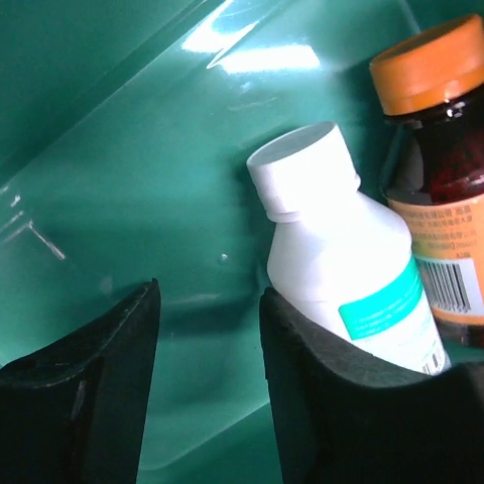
Question: Is the orange cap located at column 443, row 63 further left than the gripper is?
Answer: No.

Question: So how far away from us is the orange cap located at column 443, row 63 in this picture?
Answer: About 103 millimetres.

